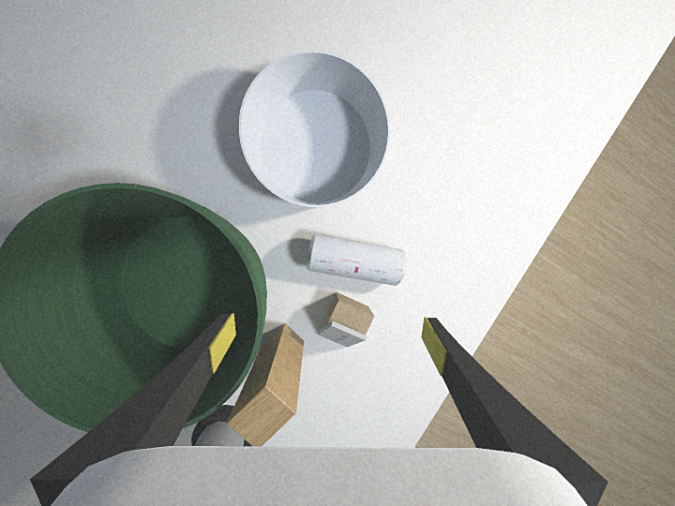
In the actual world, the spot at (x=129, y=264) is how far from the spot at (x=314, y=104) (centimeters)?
34.5

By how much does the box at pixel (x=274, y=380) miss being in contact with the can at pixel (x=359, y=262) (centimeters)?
9.2

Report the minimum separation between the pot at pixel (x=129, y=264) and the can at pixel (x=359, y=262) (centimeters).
5.6

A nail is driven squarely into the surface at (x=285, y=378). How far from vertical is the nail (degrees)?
90

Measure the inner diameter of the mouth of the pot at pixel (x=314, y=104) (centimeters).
17.2

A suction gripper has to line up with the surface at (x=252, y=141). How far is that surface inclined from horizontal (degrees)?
82

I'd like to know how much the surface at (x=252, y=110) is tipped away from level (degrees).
84

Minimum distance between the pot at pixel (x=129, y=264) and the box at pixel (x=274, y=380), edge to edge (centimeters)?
1.0

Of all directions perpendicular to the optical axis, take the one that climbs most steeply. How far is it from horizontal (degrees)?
7

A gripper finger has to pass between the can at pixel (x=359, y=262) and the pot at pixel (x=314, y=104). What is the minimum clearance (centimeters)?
3.6

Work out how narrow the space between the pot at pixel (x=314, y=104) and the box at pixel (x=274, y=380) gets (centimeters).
17.4

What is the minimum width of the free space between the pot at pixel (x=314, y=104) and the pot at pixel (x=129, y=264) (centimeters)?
5.9

